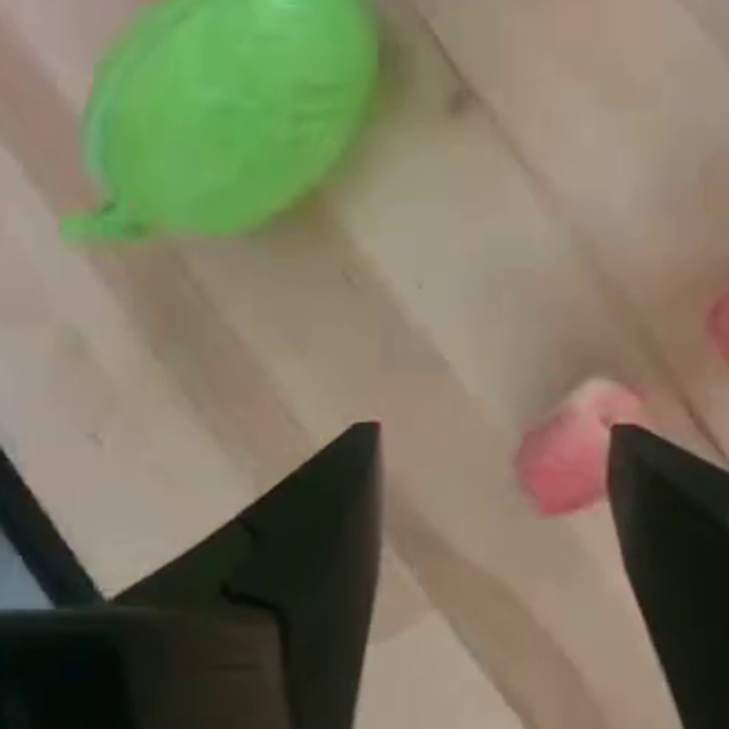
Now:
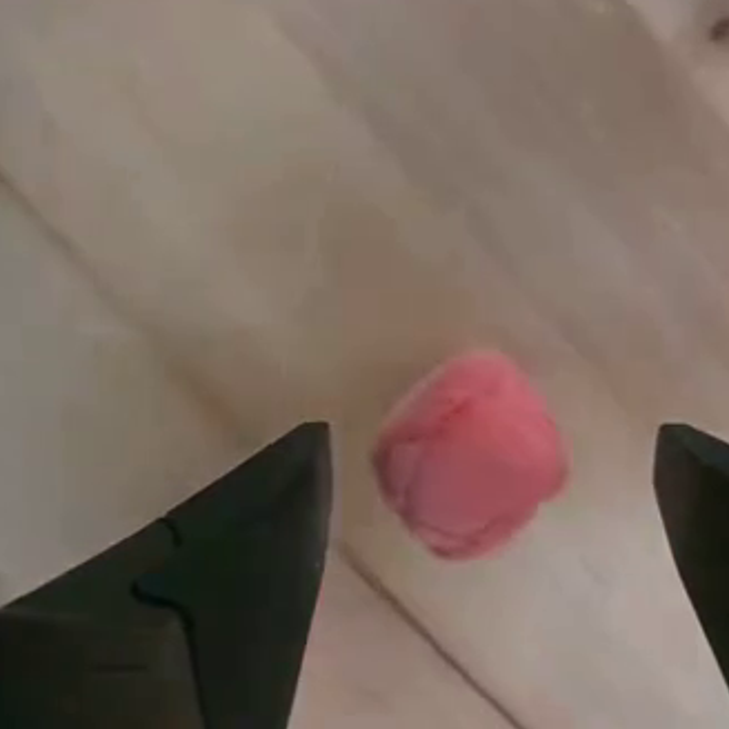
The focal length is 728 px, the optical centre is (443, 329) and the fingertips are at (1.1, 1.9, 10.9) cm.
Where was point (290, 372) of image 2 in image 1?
[661, 257]
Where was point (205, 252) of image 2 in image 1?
[614, 172]
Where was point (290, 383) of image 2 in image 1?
[659, 265]
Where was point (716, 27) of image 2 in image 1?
out of view
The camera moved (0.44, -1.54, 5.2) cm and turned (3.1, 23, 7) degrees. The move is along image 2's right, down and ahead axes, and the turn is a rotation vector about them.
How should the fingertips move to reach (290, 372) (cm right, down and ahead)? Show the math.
In image 1: (661, 257)
Lens distortion: small
With the camera's turn undone = (661, 257) rotated by (-3.1, -23, -7) degrees = (355, 291)
Shift in y = 291 - 372 = -81 px
Pixels from centre = 291 - 329 = -38 px
Depth = (focal length * move down - pixels from centre * move ahead) / shift = (728 * (-1.54) - (-38) * 5.2) / (-81) = (-1121.12 - (-197.6)) / (-81) = -923.52 / (-81) = 11.4 cm
Right of the camera = (x - centre x) * depth / focal length = (290 - 443) * 11.4 / 728 = -2.4 cm
Down from the camera = (y - centre y) * depth / focal length = (372 - 329) * 11.4 / 728 = 0.7 cm
From the fingertips = (right, down, depth) - fingertips = (-2.4, 0.7, 11.4) - (1.1, 1.9, 10.9) = (-3.5, -1.2, 0.5) cm
Between the fingers? maybe
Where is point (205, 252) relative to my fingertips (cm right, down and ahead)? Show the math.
In image 1: (614, 172)
Lens distortion: small
With the camera's turn undone = (614, 172) rotated by (-3.1, -23, -7) degrees = (300, 213)
Shift in x = 300 - 205 = 95 px
Pixels from centre = 300 - 443 = -143 px
Depth = (focal length * move right - pixels from centre * move ahead) / shift = (728 * 0.44 - (-143) * 5.2) / 95 = (320.32 - (-743.6)) / 95 = 1063.92 / 95 = 11.2 cm
Right of the camera = (x - centre x) * depth / focal length = (205 - 443) * 11.2 / 728 = -3.7 cm
Down from the camera = (y - centre y) * depth / focal length = (252 - 329) * 11.2 / 728 = -1.2 cm
From the fingertips = (right, down, depth) - fingertips = (-3.7, -1.2, 11.2) - (1.1, 1.9, 10.9) = (-4.8, -3.1, 0.3) cm
Between the fingers? no
